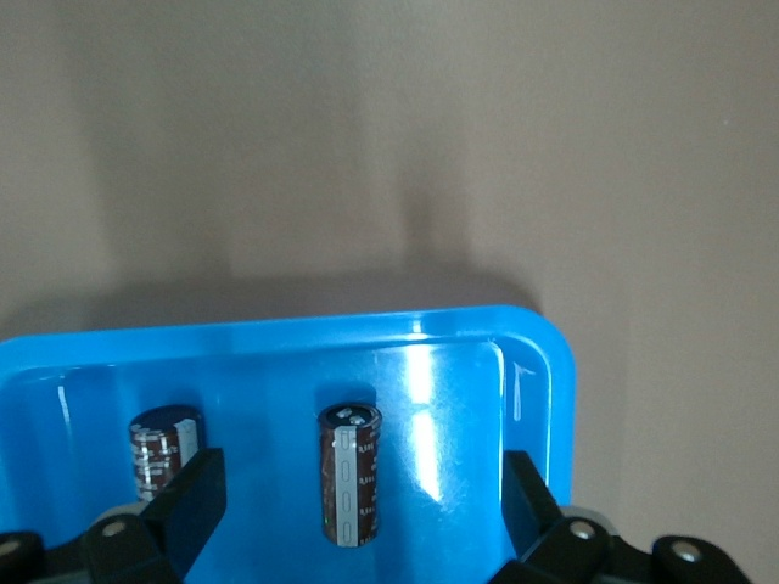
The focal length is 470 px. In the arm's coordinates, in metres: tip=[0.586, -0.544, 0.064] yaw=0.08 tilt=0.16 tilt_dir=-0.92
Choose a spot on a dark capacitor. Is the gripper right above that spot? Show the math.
Dark capacitor: pixel (351, 475)
Going straight down, the gripper lands at: (360, 396)
Gap right in the picture ≈ -0.005 m
Gap up in the picture ≈ -0.027 m
Picture right, in the arm's axes = (cos(yaw), sin(yaw)) = (cos(0.08), sin(0.08)) = (0.997, 0.080)
Picture up, in the arm's axes = (-sin(yaw), cos(yaw)) = (-0.080, 0.997)
Move = gap right × picture right + gap up × picture up = -0.005 × (0.997, 0.080) + (-0.027) × (-0.080, 0.997) = (-0.003, -0.027) m
Goal = tip + move = (0.586, -0.544) + (-0.003, -0.027) = (0.583, -0.571) m
Length of the move = √((-0.003)² + (-0.027)²) = 0.027 m
Lined up (within 0.02 m)? 0.027 ≥ 0.02, so no
